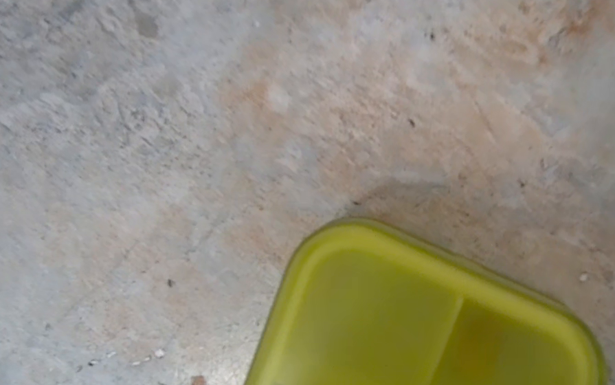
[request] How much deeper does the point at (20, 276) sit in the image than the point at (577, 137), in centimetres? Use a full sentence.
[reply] Along the optical axis, the point at (20, 276) is offset behind the point at (577, 137) by 4 cm.
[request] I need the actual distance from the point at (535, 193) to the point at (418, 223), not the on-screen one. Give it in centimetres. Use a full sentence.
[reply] distance from the point at (535, 193) to the point at (418, 223) is roughly 3 cm
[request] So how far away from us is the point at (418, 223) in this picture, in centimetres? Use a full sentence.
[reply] Measured from the camera, the point at (418, 223) is 11 cm away.
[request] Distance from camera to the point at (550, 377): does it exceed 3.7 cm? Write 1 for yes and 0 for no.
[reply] 1
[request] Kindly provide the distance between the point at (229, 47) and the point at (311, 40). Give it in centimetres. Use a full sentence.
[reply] Measured in 3D, the distance from the point at (229, 47) to the point at (311, 40) is 2 cm.
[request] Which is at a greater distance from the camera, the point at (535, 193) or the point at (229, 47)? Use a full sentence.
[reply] Of the point at (535, 193) and the point at (229, 47), the more remote from the camera is the point at (229, 47).
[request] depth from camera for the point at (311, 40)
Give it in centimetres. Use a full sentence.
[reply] The point at (311, 40) lies at roughly 12 cm from the camera.
